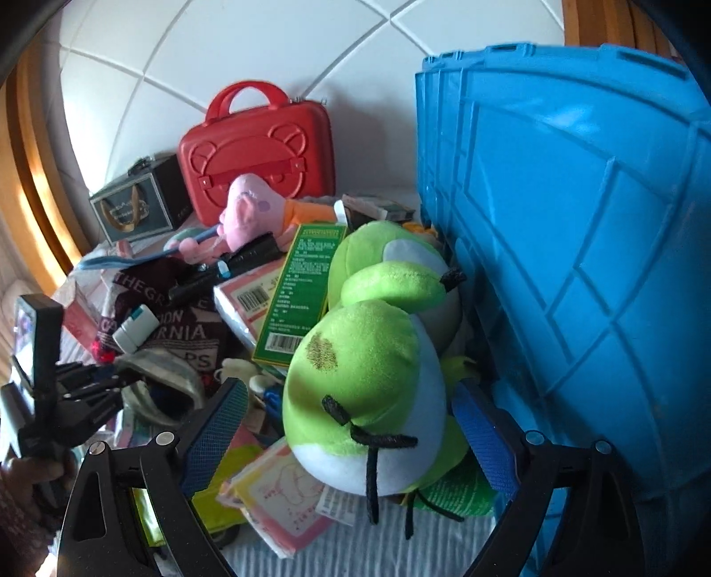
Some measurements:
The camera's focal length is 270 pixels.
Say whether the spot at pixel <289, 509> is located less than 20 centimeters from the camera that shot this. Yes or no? Yes
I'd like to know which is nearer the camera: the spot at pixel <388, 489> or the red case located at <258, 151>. The spot at pixel <388, 489>
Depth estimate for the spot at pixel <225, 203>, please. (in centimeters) Approximately 46.6 centimeters
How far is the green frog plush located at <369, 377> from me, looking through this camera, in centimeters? Approximately 9.6 centimeters
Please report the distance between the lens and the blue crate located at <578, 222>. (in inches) Approximately 2.8 inches
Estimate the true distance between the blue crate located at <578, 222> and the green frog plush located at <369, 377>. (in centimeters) Approximately 9.8 centimeters
